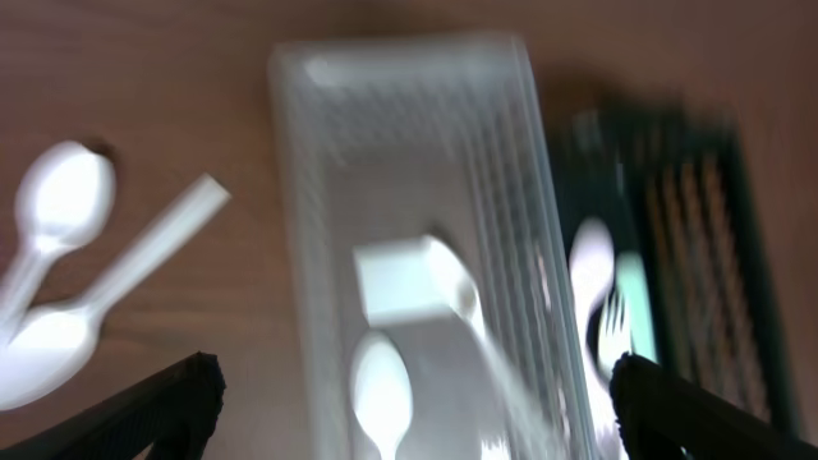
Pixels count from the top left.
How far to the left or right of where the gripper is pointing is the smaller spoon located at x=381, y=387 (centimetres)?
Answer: 1.9 centimeters to the left
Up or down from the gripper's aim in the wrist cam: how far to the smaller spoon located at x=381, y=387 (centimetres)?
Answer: 13.4 centimeters down
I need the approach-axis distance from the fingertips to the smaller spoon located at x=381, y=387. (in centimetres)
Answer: 12.3 centimeters
